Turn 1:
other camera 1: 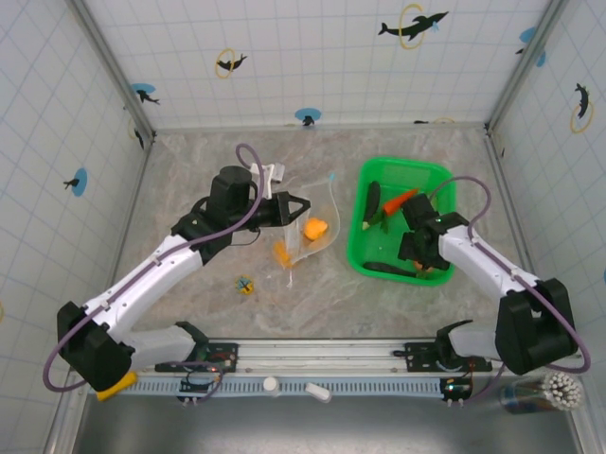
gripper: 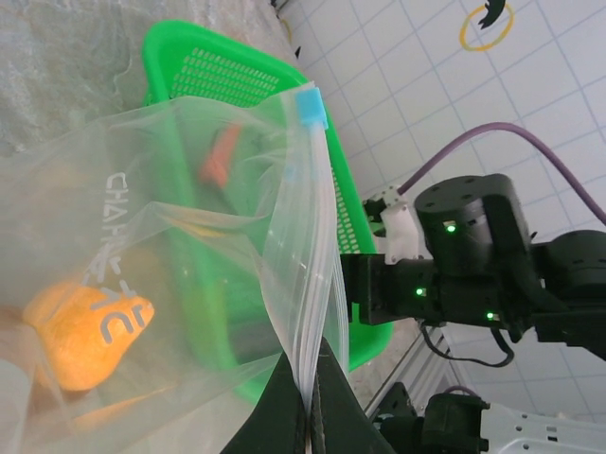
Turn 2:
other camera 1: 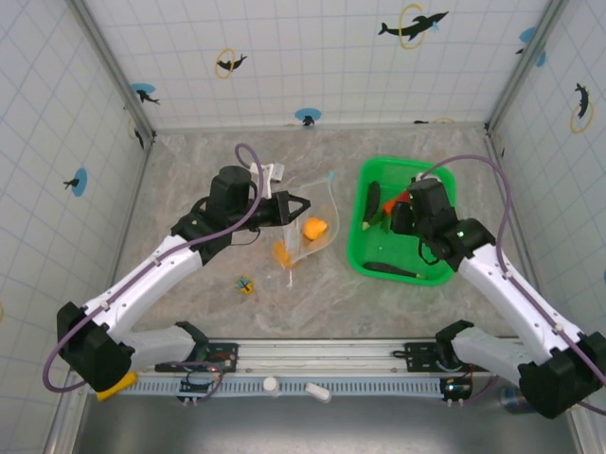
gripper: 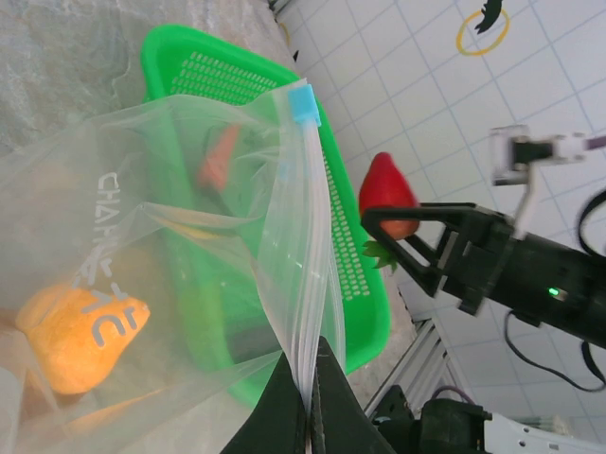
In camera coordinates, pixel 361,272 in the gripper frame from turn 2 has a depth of 0.473 m.
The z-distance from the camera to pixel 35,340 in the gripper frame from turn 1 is 0.265 m.
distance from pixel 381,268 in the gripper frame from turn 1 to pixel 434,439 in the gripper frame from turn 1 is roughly 0.223 m
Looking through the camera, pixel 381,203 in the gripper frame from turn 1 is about 0.375 m away.
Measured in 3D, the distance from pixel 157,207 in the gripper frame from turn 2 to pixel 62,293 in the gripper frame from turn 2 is 0.108 m.
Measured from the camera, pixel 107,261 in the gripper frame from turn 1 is 0.323 m away.
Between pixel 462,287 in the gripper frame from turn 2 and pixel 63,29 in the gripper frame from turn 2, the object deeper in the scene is pixel 63,29 in the gripper frame from turn 2.
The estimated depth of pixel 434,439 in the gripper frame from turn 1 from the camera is 0.414 m.
